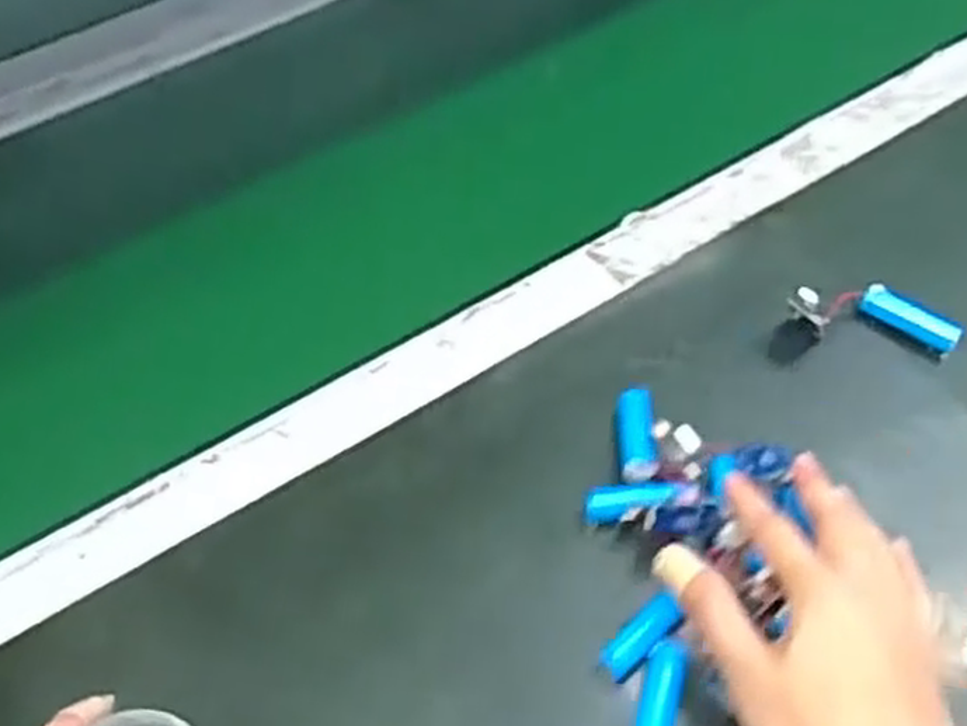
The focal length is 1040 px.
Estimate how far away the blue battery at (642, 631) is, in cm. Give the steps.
Edges: (606, 670), (677, 601)
Actual size ≈ 4.3 cm
Size in the image = sqrt((677 - 606)^2 + (670 - 601)^2) = 99 px
Distance = focal length * actual size / size in the image = 1040 * 4.3 / 99 = 45.2 cm
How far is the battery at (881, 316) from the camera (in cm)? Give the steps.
Edges: (786, 301), (964, 330)
Actual size ≈ 9.4 cm
Size in the image = sqrt((964 - 786)^2 + (330 - 301)^2) = 180 px
Distance = focal length * actual size / size in the image = 1040 * 9.4 / 180 = 54.3 cm
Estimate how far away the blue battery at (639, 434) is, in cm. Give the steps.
Edges: (631, 387), (640, 482)
Actual size ≈ 4.6 cm
Size in the image = sqrt((640 - 631)^2 + (482 - 387)^2) = 95 px
Distance = focal length * actual size / size in the image = 1040 * 4.6 / 95 = 50.4 cm
